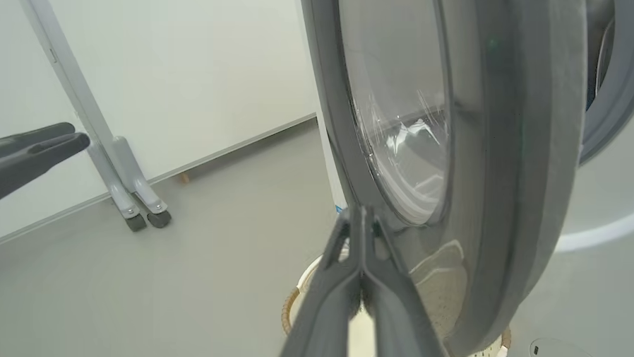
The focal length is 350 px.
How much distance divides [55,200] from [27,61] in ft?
1.290

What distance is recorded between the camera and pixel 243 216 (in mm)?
1080

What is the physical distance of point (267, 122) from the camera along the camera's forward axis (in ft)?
4.220

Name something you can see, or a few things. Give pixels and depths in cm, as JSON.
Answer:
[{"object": "wheeled stand", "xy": [159, 218], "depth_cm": 109.9}]

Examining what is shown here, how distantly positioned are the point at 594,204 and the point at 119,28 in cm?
114.2

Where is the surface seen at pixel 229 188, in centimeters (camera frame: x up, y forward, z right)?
(-3.4, 126.4, -30.6)

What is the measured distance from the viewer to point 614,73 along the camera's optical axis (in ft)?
0.878

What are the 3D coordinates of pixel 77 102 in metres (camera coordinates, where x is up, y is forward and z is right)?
(0.202, 1.006, -0.644)

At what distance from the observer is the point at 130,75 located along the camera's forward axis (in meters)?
1.052

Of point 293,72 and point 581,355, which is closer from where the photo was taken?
point 581,355

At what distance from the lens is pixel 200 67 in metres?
1.133

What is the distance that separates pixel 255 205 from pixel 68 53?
0.622 meters

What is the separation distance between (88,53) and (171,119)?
255mm

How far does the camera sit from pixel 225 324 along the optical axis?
720mm

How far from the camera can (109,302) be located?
0.856 m

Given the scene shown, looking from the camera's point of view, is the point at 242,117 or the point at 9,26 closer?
the point at 9,26

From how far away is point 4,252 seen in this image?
1148 millimetres

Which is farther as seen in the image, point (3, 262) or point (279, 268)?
point (3, 262)
